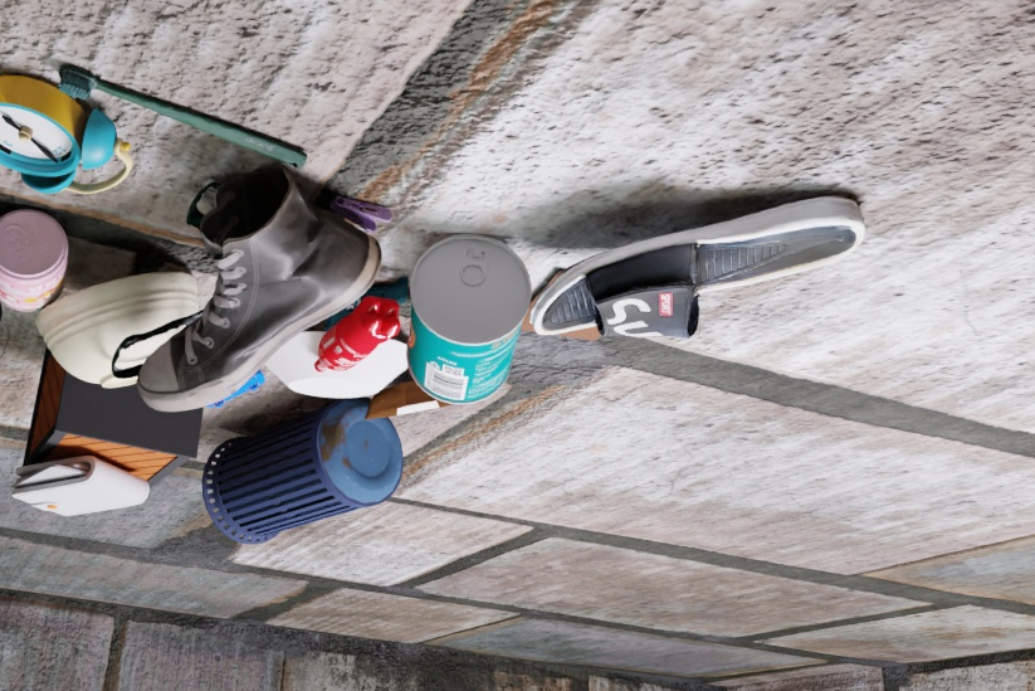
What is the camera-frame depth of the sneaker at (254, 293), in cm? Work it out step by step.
Edges: (143, 401), (371, 234)
Actual size across the line of sight ≈ 22.6 cm
Size in the image = √((371 - 143)² + (401 - 234)²) = 283 px
Focal length ≈ 1150 px
Distance = focal length × actual size / size in the image = 1150 × 22.6 / 283 = 91.8 cm
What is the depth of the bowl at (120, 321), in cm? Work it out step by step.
Edges: (40, 337), (214, 279)
Actual size across the line of sight ≈ 16.8 cm
Size in the image = √((214 - 40)² + (337 - 279)²) = 183 px
Distance = focal length × actual size / size in the image = 1150 × 16.8 / 183 = 105.6 cm
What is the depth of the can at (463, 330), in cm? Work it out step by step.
Edges: (467, 234), (467, 403)
Actual size across the line of sight ≈ 14.8 cm
Size in the image = 403 - 234 = 169 px
Distance = focal length × actual size / size in the image = 1150 × 14.8 / 169 = 100.7 cm
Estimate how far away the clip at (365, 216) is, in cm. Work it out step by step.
Edges: (329, 205), (390, 223)
Actual size across the line of sight ≈ 5.2 cm
Size in the image = √((390 - 329)² + (223 - 205)²) = 64 px
Distance = focal length × actual size / size in the image = 1150 × 5.2 / 64 = 93.4 cm
